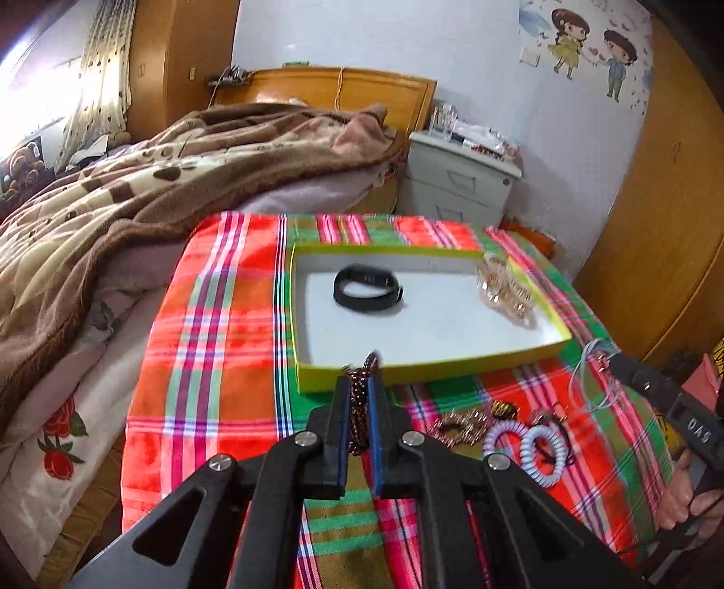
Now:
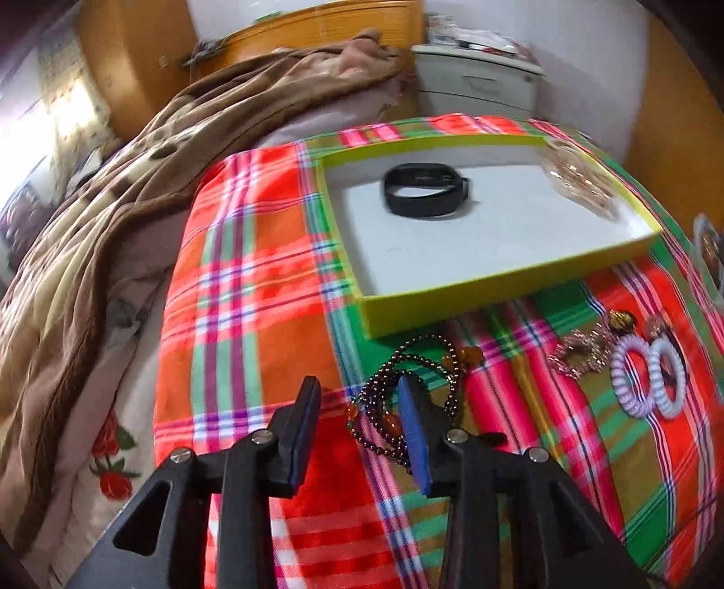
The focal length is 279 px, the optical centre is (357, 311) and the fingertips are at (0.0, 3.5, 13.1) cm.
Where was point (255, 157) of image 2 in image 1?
[246, 222]
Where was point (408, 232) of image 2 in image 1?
[345, 320]
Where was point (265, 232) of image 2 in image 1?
[241, 294]
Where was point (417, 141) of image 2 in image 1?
[374, 247]
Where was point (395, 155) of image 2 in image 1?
[353, 255]
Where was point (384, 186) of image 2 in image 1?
[337, 281]
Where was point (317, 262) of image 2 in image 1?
[275, 329]
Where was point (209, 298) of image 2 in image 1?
[190, 334]
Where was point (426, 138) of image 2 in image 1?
[382, 245]
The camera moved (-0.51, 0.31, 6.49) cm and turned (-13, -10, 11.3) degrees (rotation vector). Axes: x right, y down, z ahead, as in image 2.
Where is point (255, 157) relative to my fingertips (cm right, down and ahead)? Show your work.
Same point in image 1: (246, 222)
Lens distortion: too large to triangulate
Depth by eye ≈ 25.9 cm
Right of the camera ≈ -11.3 cm
Down from the camera ≈ -16.9 cm
From the fingertips = (right, down, depth) − fingertips = (-11.3, -16.9, 25.9) − (0.0, 3.5, 13.1) = (-11.3, -20.4, 12.8) cm
Between the fingers? no
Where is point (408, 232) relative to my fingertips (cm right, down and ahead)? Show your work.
Same point in image 1: (345, 320)
Lens distortion: too large to triangulate
Depth by eye ≈ 17.7 cm
Right of the camera ≈ 3.3 cm
Down from the camera ≈ -5.2 cm
From the fingertips = (right, down, depth) − fingertips = (3.3, -5.2, 17.7) − (0.0, 3.5, 13.1) = (3.3, -8.7, 4.6) cm
Between the fingers? no
